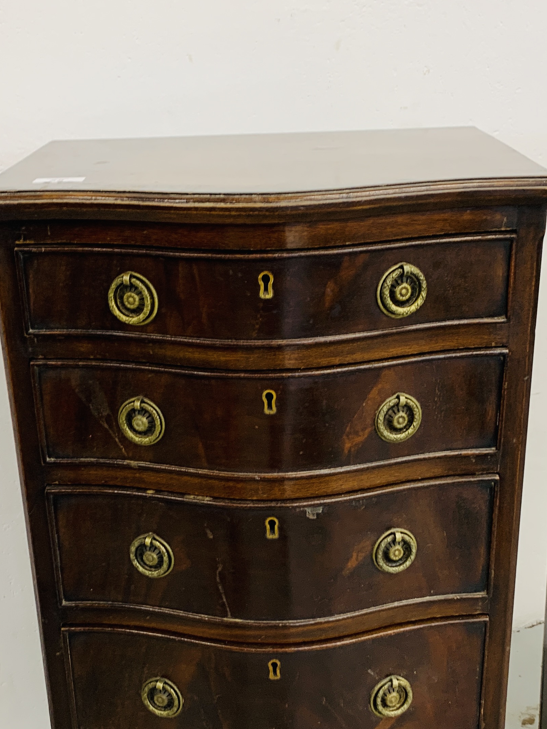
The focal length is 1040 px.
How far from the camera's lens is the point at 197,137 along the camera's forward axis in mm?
1803

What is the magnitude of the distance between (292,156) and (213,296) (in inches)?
13.4

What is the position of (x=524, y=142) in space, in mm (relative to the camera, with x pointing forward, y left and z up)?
(2243, -523, 457)

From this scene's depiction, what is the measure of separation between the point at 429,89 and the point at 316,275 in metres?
1.03

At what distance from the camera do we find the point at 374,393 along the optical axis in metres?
1.31

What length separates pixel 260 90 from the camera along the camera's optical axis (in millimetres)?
1994

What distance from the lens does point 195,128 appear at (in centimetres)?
197

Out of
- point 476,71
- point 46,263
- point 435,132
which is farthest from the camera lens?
point 476,71

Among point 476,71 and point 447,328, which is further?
point 476,71

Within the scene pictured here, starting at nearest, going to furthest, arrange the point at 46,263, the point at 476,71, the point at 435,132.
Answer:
the point at 46,263, the point at 435,132, the point at 476,71

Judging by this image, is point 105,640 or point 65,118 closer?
point 105,640

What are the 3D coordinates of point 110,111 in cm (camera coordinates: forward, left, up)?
(190, 29, 44)

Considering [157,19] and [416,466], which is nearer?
[416,466]

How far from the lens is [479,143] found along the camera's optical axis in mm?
1616

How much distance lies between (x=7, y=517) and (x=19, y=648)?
0.94ft

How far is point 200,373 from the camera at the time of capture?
1279mm

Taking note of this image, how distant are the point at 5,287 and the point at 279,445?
0.39 meters

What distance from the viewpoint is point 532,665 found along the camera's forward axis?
2502mm

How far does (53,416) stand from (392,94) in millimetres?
1091

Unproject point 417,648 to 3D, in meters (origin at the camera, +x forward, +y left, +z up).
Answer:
(1.43, -0.20, -0.40)

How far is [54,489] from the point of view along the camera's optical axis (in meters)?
1.37

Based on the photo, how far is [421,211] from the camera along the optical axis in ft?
4.15

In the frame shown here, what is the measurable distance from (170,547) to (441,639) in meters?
0.41
